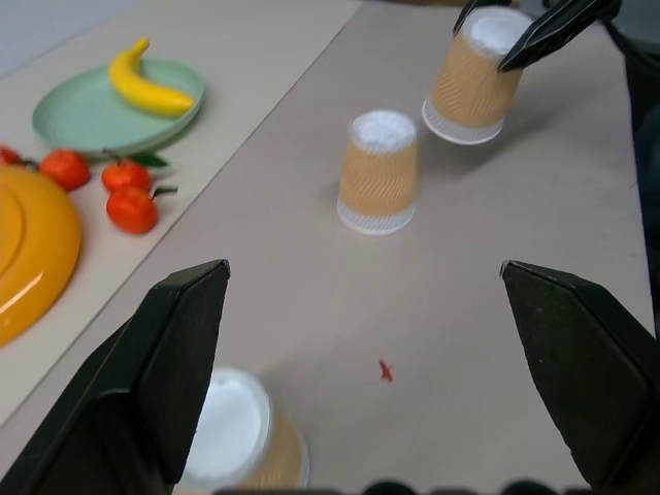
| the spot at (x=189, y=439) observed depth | 7.5 centimeters |
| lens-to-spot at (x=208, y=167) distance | 41.8 centimeters |
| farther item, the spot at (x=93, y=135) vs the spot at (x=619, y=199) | the spot at (x=93, y=135) |
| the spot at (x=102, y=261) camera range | 34.4 centimeters |
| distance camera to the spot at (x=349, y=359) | 28.0 centimeters |
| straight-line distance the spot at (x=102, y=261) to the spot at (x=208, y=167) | 13.9 centimeters |
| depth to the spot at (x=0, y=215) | 32.1 centimeters |
